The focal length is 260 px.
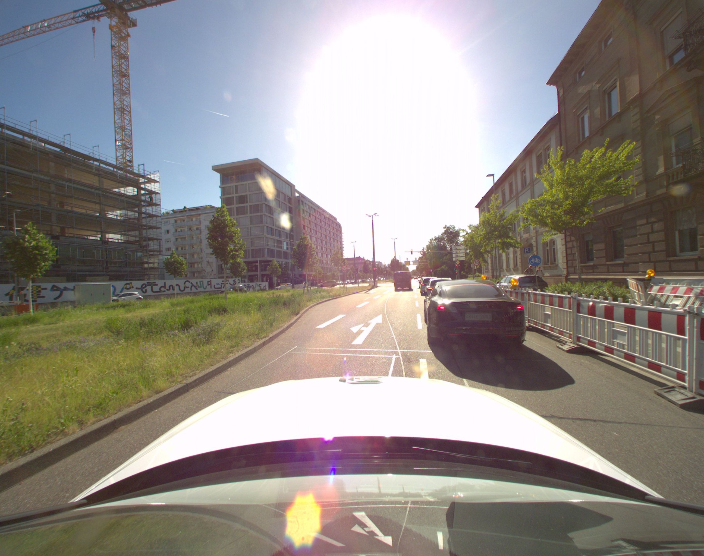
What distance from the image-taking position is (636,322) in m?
3.90

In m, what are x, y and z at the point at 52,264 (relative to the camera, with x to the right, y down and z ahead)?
(-20.65, -0.82, 17.89)

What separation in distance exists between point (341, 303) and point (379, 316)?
6.48m

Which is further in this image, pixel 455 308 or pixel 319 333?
pixel 319 333

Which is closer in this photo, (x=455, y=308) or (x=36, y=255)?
(x=455, y=308)

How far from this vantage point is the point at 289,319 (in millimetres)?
9452

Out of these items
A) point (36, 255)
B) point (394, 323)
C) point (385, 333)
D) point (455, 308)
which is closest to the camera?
point (455, 308)

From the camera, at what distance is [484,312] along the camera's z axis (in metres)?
5.03

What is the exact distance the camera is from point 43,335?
1019 cm

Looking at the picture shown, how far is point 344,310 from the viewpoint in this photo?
12.5m

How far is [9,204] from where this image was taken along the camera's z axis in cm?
3026

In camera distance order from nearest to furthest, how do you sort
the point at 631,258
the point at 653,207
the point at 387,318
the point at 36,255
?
the point at 387,318, the point at 653,207, the point at 631,258, the point at 36,255

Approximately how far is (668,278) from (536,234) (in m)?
13.0

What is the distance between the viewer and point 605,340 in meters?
4.44

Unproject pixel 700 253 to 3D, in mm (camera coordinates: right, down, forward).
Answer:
(12879, -858, 9890)

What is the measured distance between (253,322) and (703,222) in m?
16.7

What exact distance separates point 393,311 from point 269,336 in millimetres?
6448

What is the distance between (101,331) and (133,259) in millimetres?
42474

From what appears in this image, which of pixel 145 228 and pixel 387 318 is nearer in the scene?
pixel 387 318

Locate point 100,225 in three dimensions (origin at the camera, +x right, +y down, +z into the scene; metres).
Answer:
(-38.03, -7.44, 39.07)

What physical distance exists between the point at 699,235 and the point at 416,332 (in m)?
12.0

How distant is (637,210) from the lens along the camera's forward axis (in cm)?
1251

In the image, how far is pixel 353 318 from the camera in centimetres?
1021
